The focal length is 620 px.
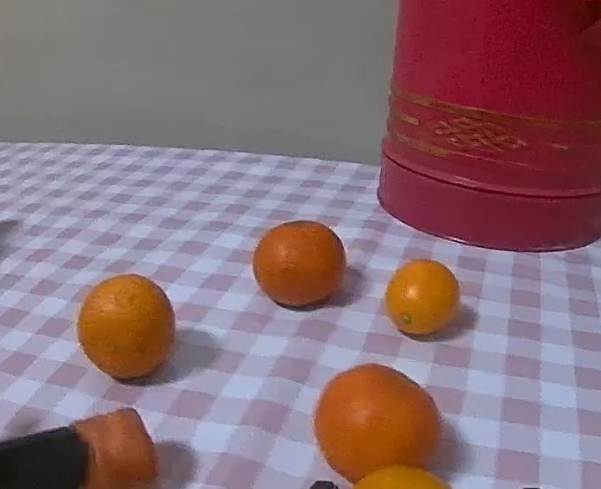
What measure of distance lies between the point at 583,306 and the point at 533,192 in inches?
2.99

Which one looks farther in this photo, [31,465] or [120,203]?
[120,203]

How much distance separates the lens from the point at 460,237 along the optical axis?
0.350 meters

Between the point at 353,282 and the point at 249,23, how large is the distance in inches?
11.71

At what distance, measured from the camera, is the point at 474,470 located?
189mm

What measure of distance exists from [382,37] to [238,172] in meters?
0.153

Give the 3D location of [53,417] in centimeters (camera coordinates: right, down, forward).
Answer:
(-9.7, 6.1, 21.9)

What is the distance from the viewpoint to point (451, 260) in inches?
13.05

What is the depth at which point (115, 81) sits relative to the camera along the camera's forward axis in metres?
0.570

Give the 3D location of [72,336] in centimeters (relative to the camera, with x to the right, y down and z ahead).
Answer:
(-10.5, 3.7, 26.9)

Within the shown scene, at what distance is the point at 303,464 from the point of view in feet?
0.639

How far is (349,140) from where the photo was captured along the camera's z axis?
1.695ft

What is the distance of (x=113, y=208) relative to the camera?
0.407 m

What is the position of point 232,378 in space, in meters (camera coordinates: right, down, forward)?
(-0.027, 0.051, 0.239)

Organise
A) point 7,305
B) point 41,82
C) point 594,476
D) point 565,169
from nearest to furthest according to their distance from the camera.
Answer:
point 594,476 < point 7,305 < point 565,169 < point 41,82

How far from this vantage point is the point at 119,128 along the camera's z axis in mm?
588

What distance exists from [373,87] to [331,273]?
0.853 ft

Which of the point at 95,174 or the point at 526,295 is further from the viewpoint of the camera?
the point at 95,174

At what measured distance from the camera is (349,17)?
477 millimetres

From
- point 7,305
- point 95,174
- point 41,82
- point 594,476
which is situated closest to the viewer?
point 594,476

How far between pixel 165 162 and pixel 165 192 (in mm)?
68

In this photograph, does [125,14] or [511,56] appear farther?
[125,14]

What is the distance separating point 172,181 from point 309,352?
23.5 centimetres
